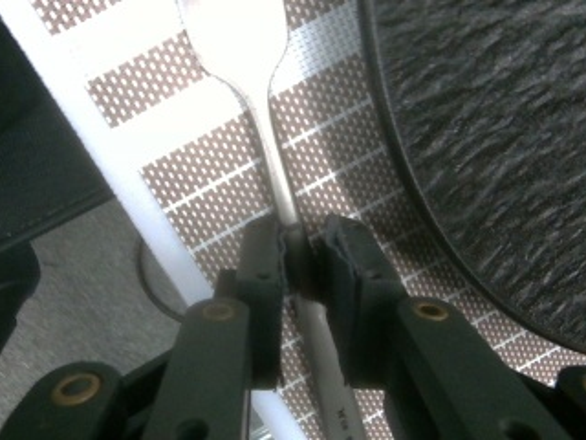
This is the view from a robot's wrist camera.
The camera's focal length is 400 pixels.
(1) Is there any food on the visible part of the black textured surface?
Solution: No, there is no food visible on it.
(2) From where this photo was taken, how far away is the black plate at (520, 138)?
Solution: ~97 mm
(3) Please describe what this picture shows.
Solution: A dark gripper is positioned around the handle of a metal utensil lying on a brown and white woven mat, beside a black, textured item with a curved rim.
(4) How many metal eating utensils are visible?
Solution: One utensil
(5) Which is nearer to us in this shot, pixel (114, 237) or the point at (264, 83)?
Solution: the point at (264, 83)
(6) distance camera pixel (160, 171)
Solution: ~97 mm
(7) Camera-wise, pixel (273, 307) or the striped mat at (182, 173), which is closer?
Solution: pixel (273, 307)
